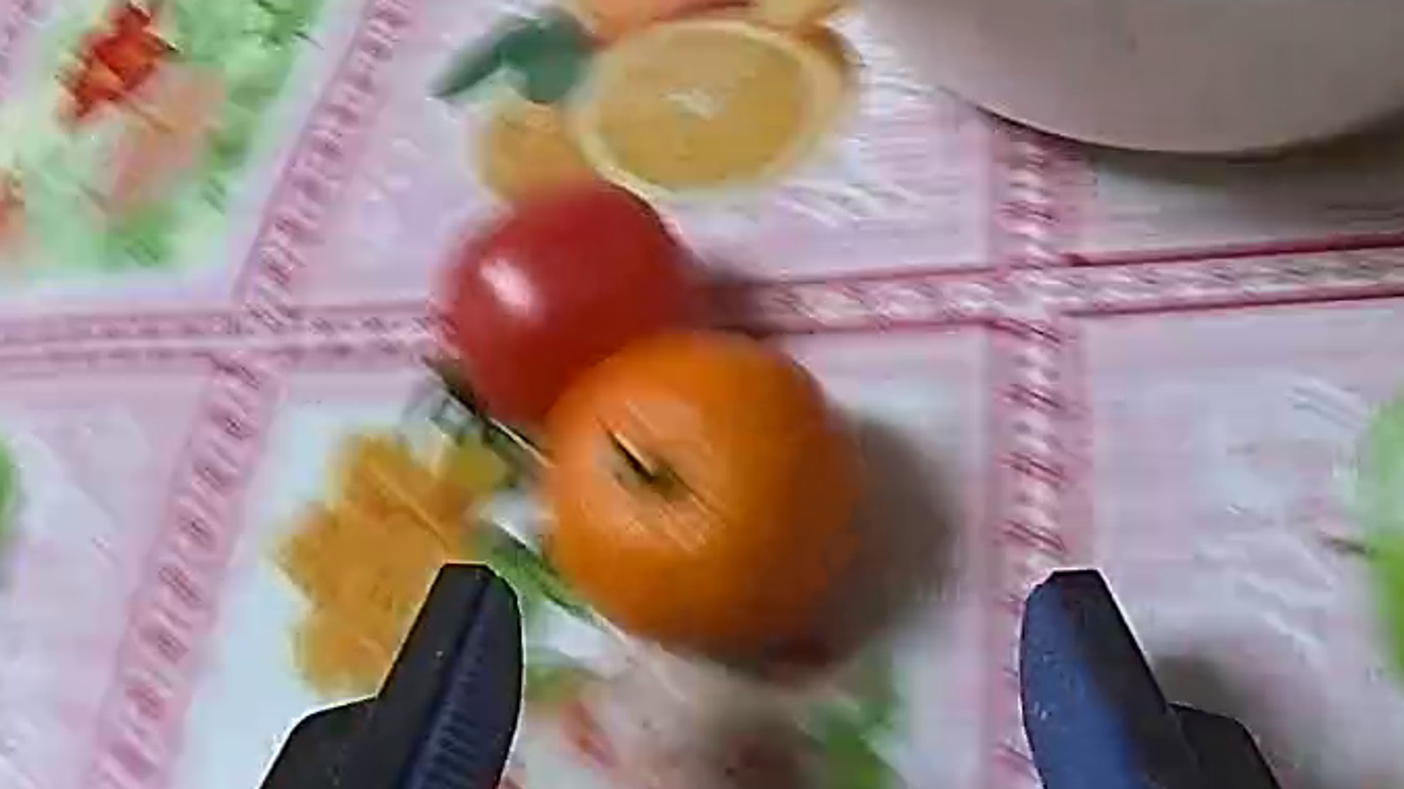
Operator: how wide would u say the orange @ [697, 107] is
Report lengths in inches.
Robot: Close to 1.8 inches.
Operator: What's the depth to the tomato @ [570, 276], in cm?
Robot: I'd say 15.6 centimeters.
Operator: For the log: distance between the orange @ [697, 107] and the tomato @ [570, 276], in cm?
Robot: It comes to 5.8 centimeters.
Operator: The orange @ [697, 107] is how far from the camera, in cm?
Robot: That's 20.6 centimeters.
